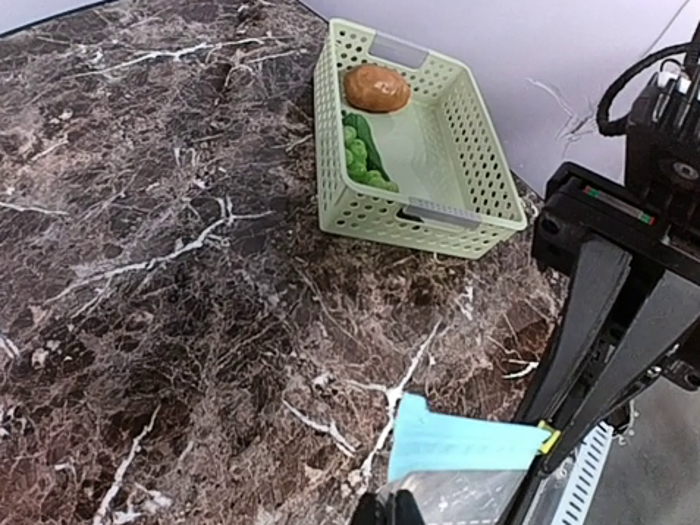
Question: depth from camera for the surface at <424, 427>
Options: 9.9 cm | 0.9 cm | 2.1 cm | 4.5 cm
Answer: 9.9 cm

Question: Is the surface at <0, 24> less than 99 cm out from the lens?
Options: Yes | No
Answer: Yes

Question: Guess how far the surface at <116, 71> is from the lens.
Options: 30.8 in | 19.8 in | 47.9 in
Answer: 19.8 in

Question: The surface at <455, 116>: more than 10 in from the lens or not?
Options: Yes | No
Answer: Yes

